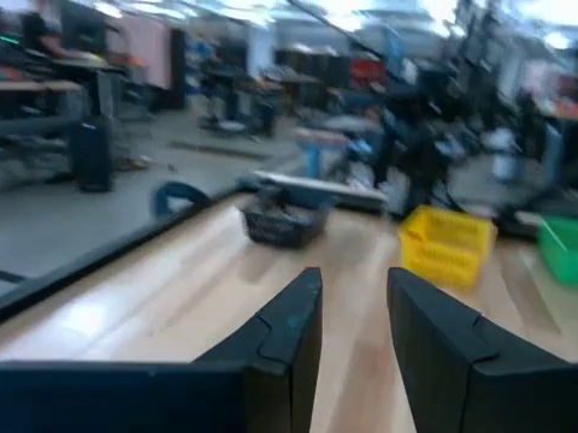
1. Which is nearer in depth, the point at (391, 152) or the point at (3, 33)? Use a full sentence.
Between the point at (391, 152) and the point at (3, 33), the one closer to the camera is the point at (391, 152).
2. Which is nearer in depth, the point at (149, 280) or the point at (192, 83)? Use a full sentence.
Between the point at (149, 280) and the point at (192, 83), the one closer to the camera is the point at (149, 280).
3. Which is nearer in depth, the point at (384, 132) or the point at (284, 78)? Use a full sentence.
Between the point at (384, 132) and the point at (284, 78), the one closer to the camera is the point at (384, 132).
4. How far off is the point at (391, 152) from the point at (3, 33)? Use a full sentence.
Between the point at (3, 33) and the point at (391, 152), the distance is 442 cm.
5. The point at (285, 113) — depth? Use a full sentence.
From the viewpoint of this photo, the point at (285, 113) is 564 cm away.
6. Can you estimate how far the point at (149, 280) is from the point at (384, 132)? Use a full sentence.
The direct distance between the point at (384, 132) and the point at (149, 280) works out to 38 cm.
7. For the log: distance between the point at (285, 113) and the point at (192, 83)? Use a full sentence.
The vector from the point at (285, 113) to the point at (192, 83) has a length of 136 cm.
